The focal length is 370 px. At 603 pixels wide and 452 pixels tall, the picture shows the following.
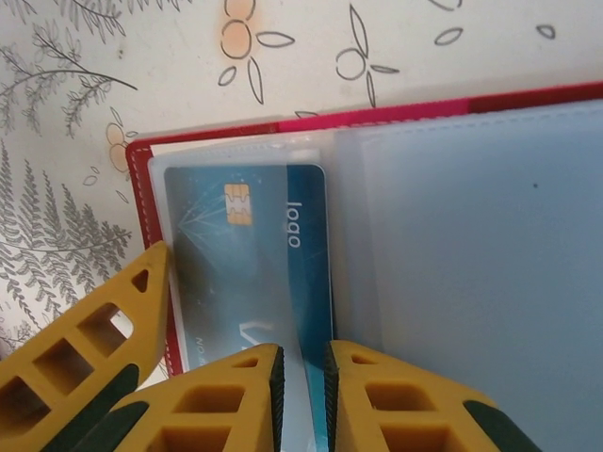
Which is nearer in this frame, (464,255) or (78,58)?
(464,255)

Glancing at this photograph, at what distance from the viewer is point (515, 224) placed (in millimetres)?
70

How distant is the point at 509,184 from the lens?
0.069 m

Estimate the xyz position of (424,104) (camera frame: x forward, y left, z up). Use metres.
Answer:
(0.075, -0.025, 0.025)

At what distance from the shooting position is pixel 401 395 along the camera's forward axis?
0.071m

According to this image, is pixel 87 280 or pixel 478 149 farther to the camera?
pixel 87 280

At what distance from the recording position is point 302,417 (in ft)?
0.351

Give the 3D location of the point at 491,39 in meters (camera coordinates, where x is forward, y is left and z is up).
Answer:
(0.067, -0.034, 0.034)

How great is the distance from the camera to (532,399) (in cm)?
7.5

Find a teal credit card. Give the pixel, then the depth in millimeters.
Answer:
(236,254), 103 millimeters

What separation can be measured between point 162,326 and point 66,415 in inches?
1.16

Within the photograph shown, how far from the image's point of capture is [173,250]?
116 millimetres

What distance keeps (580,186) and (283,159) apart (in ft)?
0.194

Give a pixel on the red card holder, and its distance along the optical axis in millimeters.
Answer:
(228, 133), 101 millimeters

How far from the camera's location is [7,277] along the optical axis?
0.656 ft

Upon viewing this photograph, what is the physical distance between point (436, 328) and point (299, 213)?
0.041 m

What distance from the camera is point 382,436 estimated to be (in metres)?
0.056

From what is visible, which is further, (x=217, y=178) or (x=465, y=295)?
(x=217, y=178)
